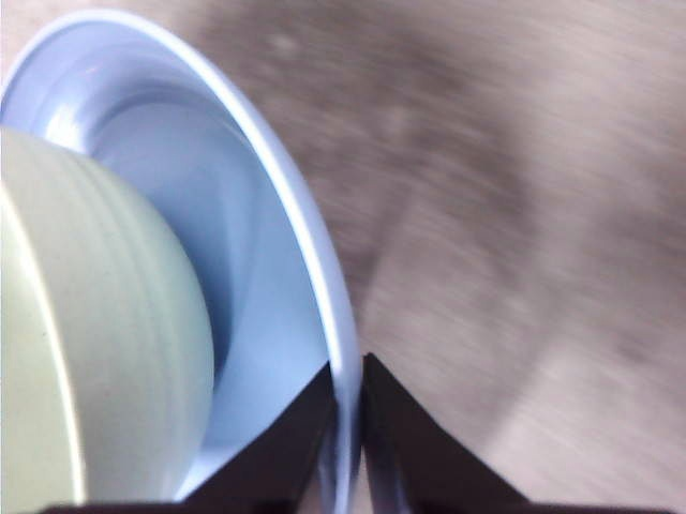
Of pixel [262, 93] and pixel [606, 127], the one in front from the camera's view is pixel [606, 127].
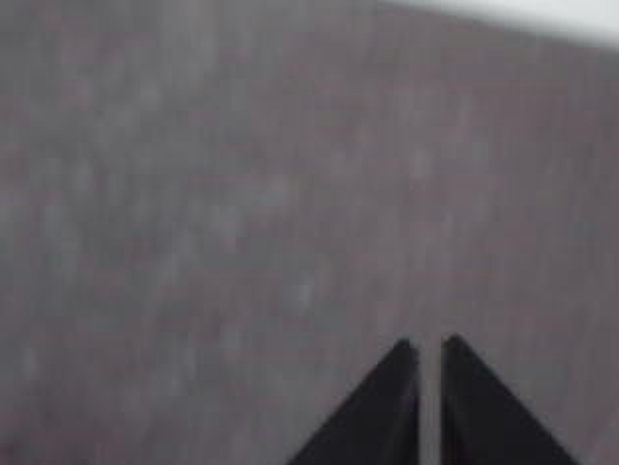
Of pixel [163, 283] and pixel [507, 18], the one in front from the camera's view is pixel [163, 283].
